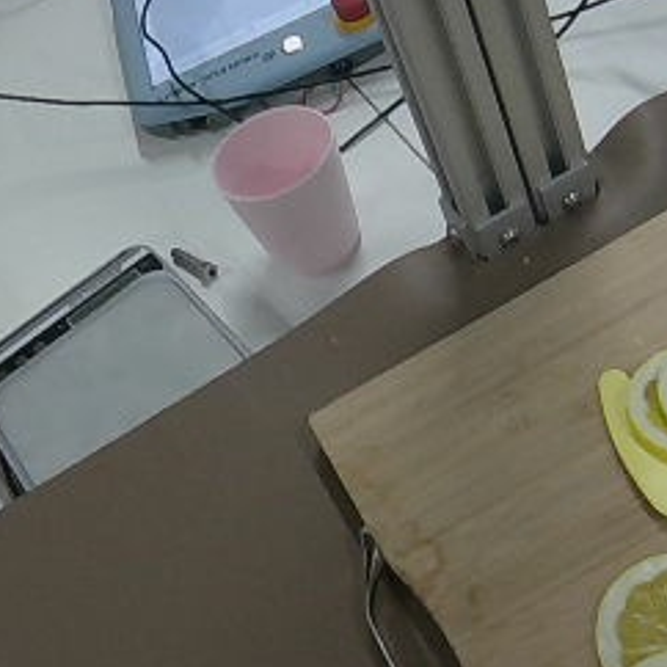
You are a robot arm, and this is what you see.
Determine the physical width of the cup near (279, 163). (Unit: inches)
From the image, the width of the cup near (279, 163) is estimated at 2.6 in.
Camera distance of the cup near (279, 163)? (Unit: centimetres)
Along the camera's viewing axis, the cup near (279, 163) is 74.6 cm out.
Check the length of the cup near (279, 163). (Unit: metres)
The physical length of the cup near (279, 163) comes to roughly 0.099 m.
